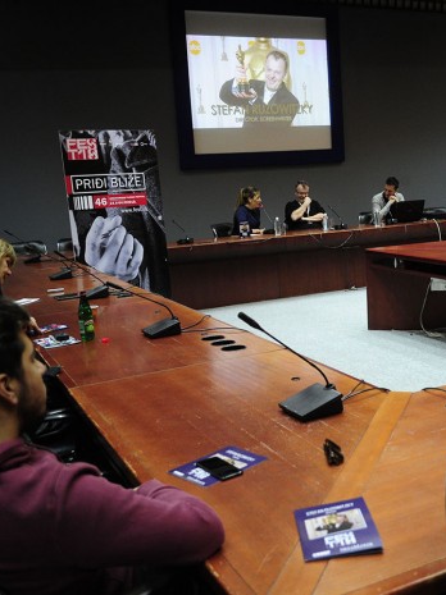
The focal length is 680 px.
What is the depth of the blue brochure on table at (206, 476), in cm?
153.2
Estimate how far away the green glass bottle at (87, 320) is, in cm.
286.7
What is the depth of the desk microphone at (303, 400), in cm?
183.8
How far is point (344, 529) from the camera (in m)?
1.214
